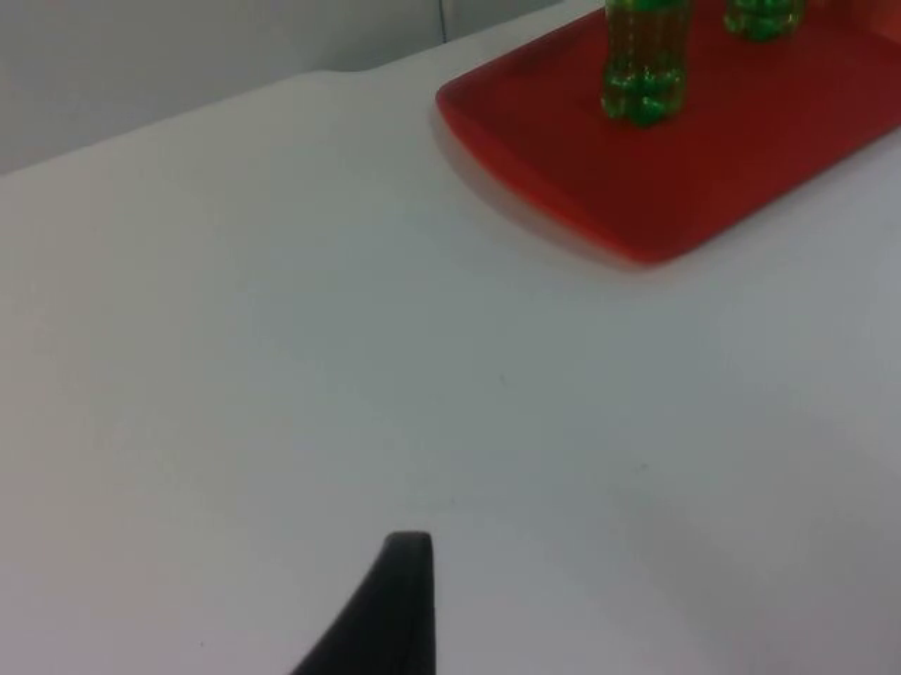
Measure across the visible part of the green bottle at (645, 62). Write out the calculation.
Physical span: about 5.5 cm
Endpoints: (607, 61), (684, 63)
Apparent span = sqrt((684 - 607)^2 + (63 - 61)^2) = 77 px
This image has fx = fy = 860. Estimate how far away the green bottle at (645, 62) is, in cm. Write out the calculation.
Depth = focal length * physical span / apparent span = 860 * 5.5 / 77 = 61.4 cm
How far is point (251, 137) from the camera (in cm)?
69.6
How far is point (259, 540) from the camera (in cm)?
45.4
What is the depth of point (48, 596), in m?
0.444
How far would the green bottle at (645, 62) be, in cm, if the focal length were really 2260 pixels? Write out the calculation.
Depth = focal length * physical span / apparent span = 2260 * 5.5 / 77 = 161.4 cm
